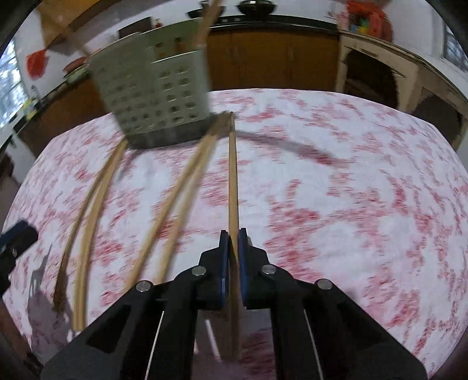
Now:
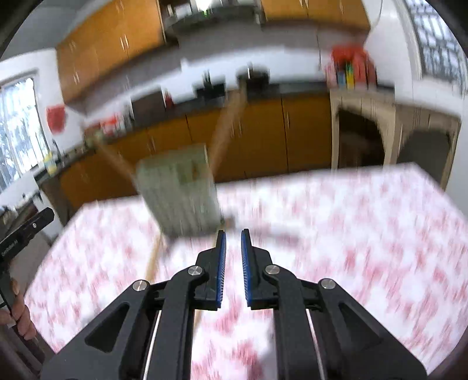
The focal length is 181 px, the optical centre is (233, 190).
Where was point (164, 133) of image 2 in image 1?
hidden
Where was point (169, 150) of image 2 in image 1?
hidden
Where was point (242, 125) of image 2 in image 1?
[240, 50]
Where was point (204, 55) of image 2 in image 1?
out of view
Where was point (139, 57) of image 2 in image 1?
out of view
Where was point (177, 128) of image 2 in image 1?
hidden
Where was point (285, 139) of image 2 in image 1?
[286, 71]
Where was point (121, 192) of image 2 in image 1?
hidden
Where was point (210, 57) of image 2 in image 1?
out of view
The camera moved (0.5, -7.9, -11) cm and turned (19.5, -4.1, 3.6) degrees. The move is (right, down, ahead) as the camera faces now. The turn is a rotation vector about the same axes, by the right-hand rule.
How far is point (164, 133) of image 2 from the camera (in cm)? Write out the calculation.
Match in image 1: hidden, so can't triangulate
Estimated depth ~ 138.5 cm
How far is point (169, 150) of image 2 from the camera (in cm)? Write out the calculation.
Match in image 1: hidden, so can't triangulate
Estimated depth ~ 147.1 cm
